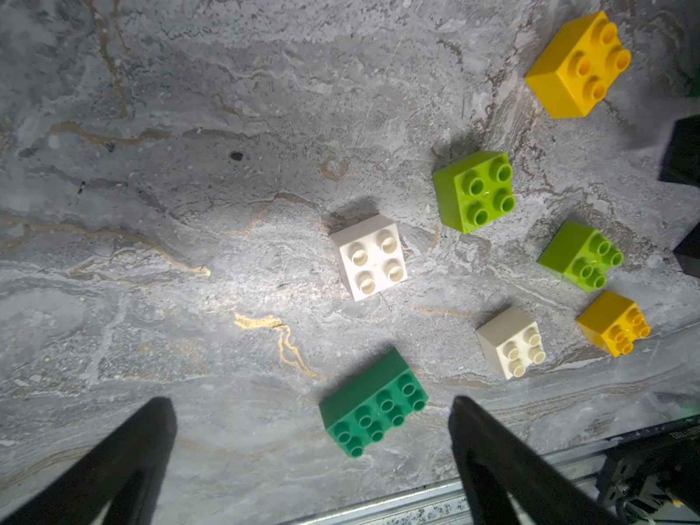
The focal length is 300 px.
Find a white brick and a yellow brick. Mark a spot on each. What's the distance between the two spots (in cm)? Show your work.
White brick: at (366, 245), depth ≈ 15.0 cm
Yellow brick: at (585, 57), depth ≈ 14.1 cm
Offset across the image ≈ 13.3 cm
Depth offset = 15.0 - 14.1 = 0.9 cm
Distance = sqrt(offset across the image^2 + depth offset^2) = sqrt(13.3^2 + 0.9^2) = 13.3 cm
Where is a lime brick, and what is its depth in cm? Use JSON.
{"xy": [474, 194], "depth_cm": 15.0}
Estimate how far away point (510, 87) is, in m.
0.161
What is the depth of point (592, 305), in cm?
22.5
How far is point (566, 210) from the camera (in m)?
0.194
